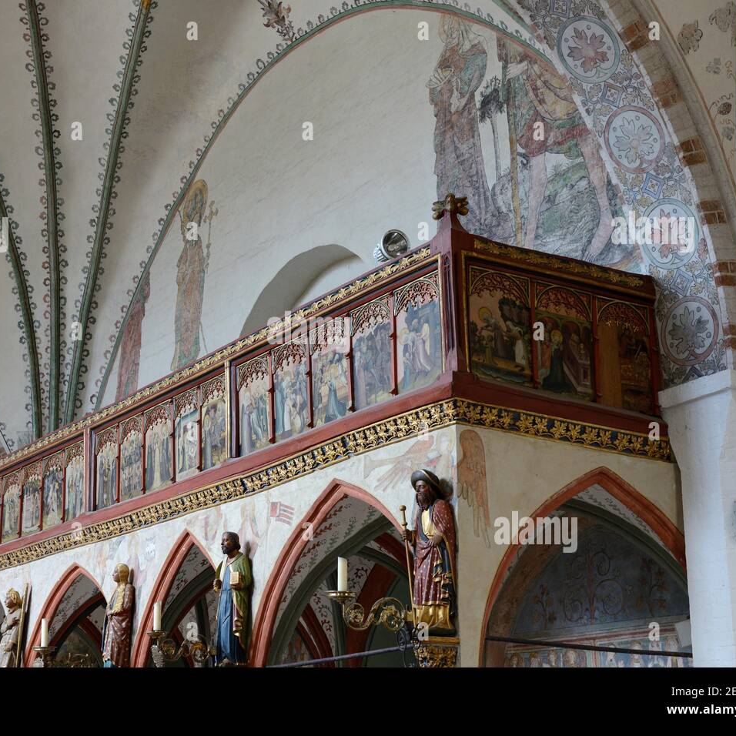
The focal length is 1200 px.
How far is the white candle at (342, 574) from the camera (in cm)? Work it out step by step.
Edges: (342, 557), (342, 592)
Physical size ≈ 25.5 cm
Apparent size = 592 − 557 = 35 px
Distance from the camera = focal length × physical size / apparent size = 1200 × 25.5 / 35 = 874.3 cm
